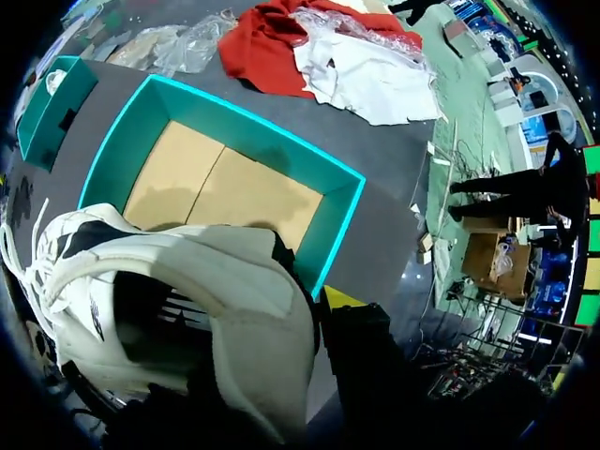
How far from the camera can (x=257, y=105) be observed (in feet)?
3.694

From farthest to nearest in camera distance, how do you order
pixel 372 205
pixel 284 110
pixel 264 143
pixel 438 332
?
pixel 438 332, pixel 284 110, pixel 372 205, pixel 264 143

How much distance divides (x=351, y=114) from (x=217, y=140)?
124.7 cm

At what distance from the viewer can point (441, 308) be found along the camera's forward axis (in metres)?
1.523

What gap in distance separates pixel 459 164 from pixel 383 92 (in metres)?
1.196

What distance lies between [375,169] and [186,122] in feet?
4.186

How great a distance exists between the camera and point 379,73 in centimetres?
129.2

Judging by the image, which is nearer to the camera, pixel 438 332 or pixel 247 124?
pixel 247 124

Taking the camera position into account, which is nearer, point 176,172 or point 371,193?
point 176,172

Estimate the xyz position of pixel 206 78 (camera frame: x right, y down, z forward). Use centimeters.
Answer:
(-68.6, -96.8, 102.5)

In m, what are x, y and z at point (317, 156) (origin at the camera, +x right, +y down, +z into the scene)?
(0.016, -0.076, 0.245)

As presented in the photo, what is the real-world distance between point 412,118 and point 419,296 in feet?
5.199

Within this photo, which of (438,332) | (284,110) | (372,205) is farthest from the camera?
(438,332)

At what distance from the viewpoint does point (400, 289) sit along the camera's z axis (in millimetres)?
1376

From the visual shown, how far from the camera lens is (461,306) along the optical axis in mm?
1401

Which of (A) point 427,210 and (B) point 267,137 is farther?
(A) point 427,210

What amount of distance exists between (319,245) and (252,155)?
0.190 m

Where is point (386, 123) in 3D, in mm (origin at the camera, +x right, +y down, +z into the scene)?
(656, -740, 1370)

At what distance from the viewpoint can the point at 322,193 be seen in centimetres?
37.2

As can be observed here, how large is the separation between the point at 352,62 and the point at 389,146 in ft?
2.536

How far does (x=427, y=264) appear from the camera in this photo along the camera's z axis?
1.458 meters

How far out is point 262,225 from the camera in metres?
0.350

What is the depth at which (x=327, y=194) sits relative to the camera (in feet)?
1.177
